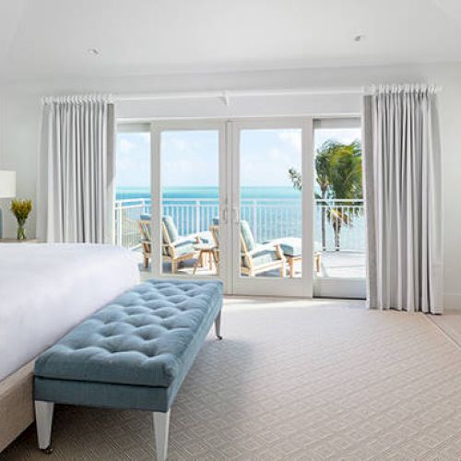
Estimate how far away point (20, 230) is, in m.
4.896
